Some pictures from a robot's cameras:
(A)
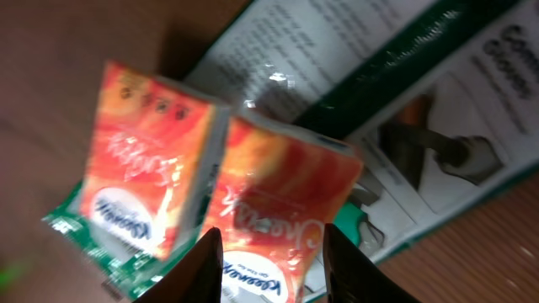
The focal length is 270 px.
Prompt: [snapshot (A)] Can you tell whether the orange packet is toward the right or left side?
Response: left

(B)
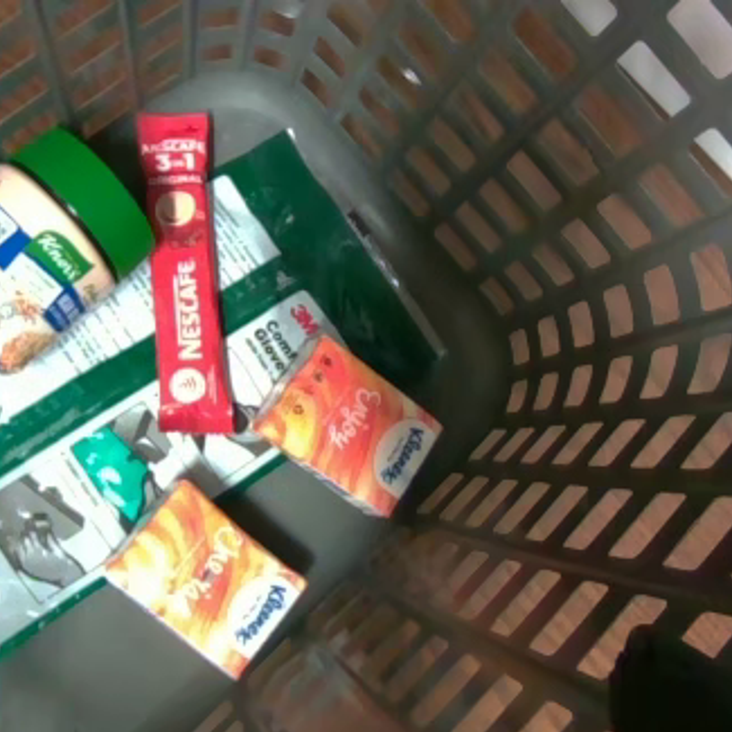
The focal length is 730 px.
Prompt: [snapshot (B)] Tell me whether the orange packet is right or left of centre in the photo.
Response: left

